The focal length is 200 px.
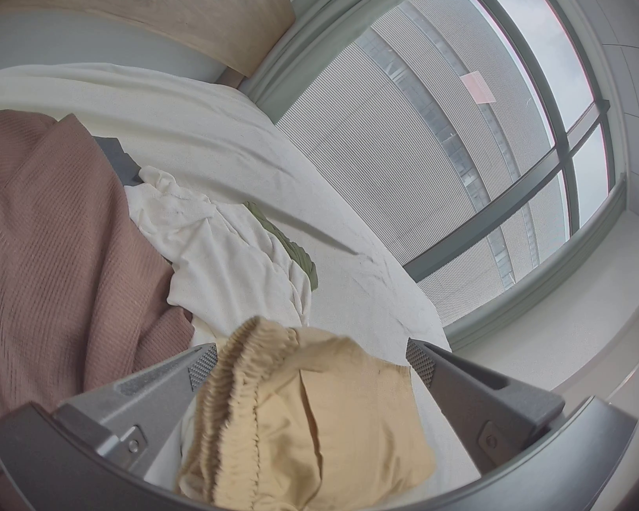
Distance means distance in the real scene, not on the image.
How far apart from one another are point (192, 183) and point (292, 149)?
72.0 centimetres

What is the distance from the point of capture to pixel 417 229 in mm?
1369

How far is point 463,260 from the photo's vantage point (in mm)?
1419

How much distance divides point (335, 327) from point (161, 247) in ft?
0.916

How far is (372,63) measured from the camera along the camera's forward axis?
31.43 inches

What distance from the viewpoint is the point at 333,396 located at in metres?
0.195

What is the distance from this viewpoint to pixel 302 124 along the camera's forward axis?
100.2 centimetres

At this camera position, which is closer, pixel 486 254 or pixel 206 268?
pixel 206 268

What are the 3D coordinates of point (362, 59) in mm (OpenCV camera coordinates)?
(247, -1032, 785)

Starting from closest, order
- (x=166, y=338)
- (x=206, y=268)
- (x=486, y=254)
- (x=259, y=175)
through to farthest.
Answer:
(x=166, y=338) < (x=206, y=268) < (x=259, y=175) < (x=486, y=254)

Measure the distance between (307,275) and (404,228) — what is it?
1.255 metres

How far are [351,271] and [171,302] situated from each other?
0.447m

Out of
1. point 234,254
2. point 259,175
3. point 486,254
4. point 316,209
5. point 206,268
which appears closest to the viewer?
point 206,268

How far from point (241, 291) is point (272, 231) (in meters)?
0.157

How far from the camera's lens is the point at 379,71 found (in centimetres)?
82.4

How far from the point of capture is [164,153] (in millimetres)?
222

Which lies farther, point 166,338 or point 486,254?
point 486,254

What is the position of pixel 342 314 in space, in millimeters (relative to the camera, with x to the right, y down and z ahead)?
(44, 111, 376)

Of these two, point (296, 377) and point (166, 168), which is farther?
point (166, 168)

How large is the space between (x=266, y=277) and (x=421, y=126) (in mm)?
1283

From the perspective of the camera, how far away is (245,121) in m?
0.568

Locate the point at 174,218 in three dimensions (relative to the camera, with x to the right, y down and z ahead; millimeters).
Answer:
(-142, -35, 169)

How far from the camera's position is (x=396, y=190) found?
1.211m
